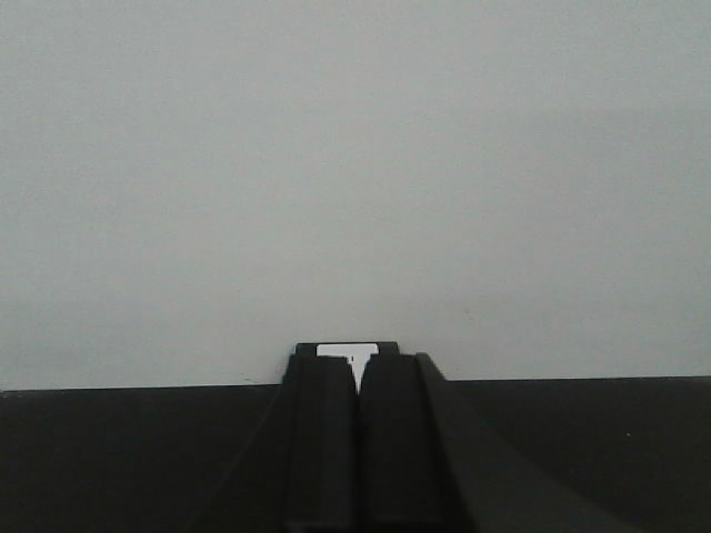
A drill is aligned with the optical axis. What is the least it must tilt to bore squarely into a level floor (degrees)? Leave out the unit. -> 68
